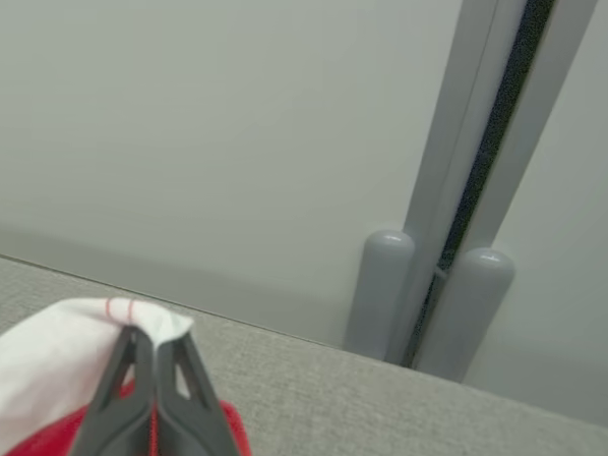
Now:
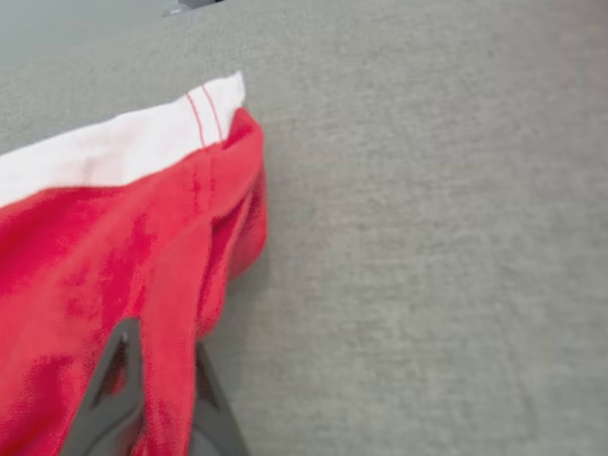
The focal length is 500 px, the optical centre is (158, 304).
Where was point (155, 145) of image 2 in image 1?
out of view
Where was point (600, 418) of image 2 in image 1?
out of view
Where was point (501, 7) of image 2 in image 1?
out of view
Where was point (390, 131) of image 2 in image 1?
out of view
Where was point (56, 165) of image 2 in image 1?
out of view
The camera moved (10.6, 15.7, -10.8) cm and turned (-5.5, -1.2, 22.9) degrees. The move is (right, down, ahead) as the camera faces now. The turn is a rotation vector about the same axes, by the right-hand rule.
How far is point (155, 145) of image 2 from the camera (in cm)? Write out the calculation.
Same point in image 1: out of view, so can't triangulate
Depth by eye ≈ 15.1 cm
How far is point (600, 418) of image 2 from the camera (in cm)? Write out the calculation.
Same point in image 1: out of view, so can't triangulate
Depth by eye ≈ 8.6 cm
